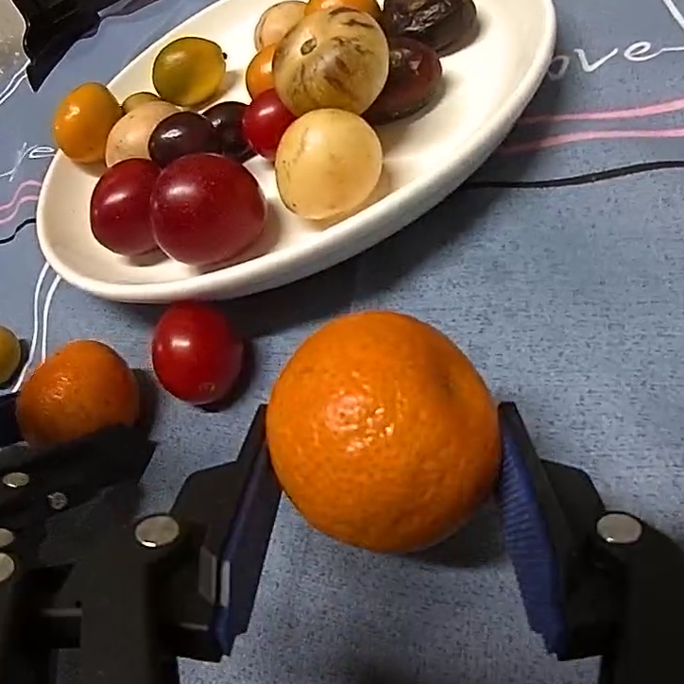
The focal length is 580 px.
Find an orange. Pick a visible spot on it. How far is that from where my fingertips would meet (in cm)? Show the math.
Where the fingertips would meet: at (396, 433), depth ≈ 12.9 cm
Orange: at (380, 417), depth ≈ 9.3 cm
Ahead = object depth - fingertip depth = 9.3 - 12.9 = -3.6 cm
Right of the fingertips ≈ -0.3 cm
Down from the fingertips ≈ -1.3 cm
Distance = √(ahead² + right² + down²) = √((-3.6)² + (-0.3)² + (-1.3)²) = 3.8 cm
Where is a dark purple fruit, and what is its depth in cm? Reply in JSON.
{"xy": [411, 84], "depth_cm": 22.2}
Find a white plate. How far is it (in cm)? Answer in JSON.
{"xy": [490, 80], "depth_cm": 22.8}
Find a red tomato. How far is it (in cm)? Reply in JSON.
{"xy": [196, 349], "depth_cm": 16.8}
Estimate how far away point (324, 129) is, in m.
0.185
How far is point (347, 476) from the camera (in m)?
0.092
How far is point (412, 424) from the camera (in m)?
0.093
